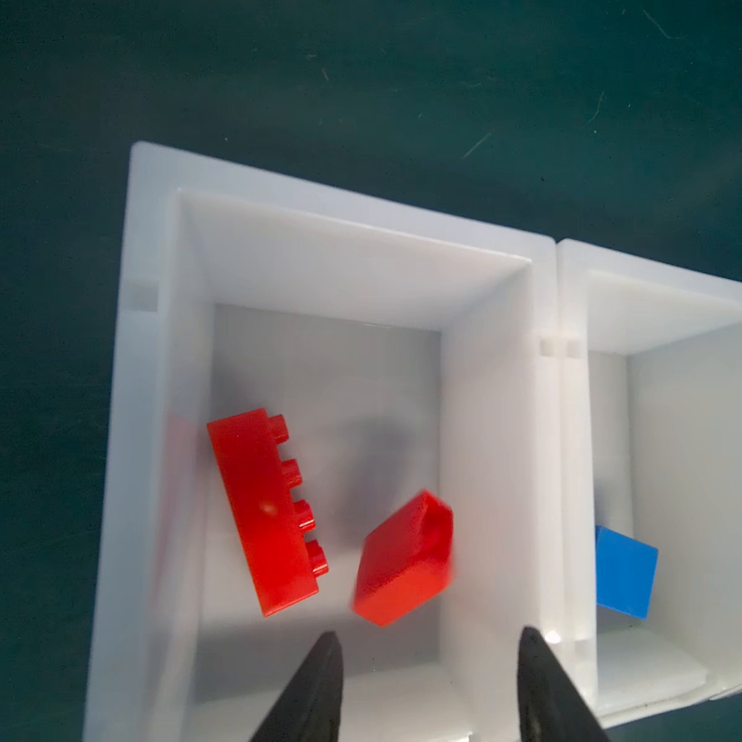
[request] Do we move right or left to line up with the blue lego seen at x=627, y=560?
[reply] right
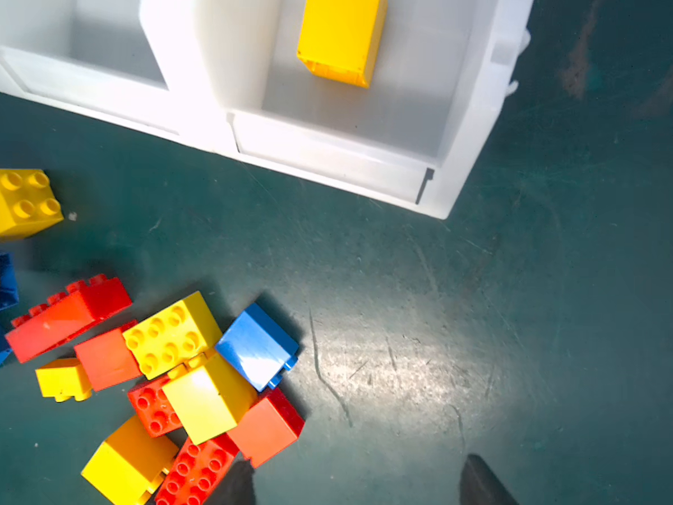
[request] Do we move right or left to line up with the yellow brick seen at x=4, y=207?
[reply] left
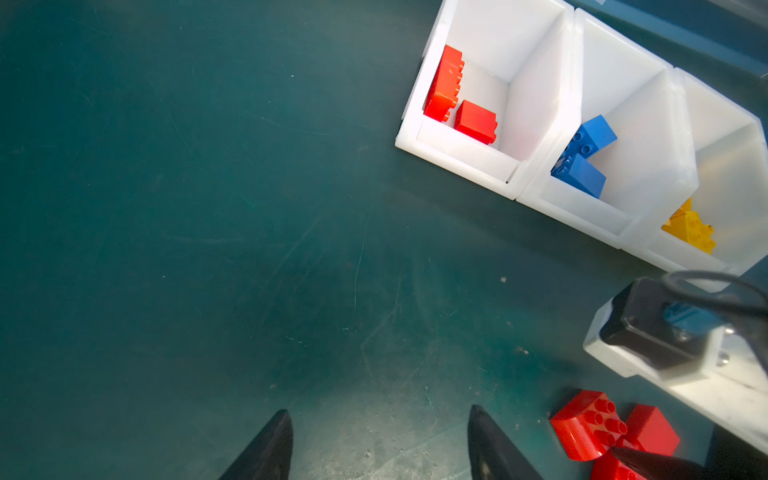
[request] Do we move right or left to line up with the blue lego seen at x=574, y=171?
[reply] right
